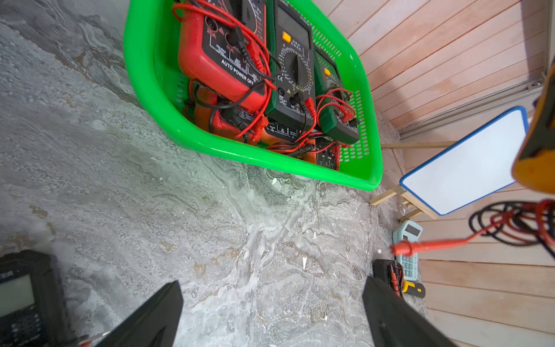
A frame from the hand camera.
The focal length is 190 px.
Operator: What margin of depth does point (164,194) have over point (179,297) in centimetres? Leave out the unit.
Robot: 11.0
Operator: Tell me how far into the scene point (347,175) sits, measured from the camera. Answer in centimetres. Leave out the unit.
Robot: 26.0
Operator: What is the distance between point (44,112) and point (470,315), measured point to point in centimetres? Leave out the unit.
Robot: 93.3
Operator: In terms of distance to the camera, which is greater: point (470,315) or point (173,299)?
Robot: point (470,315)
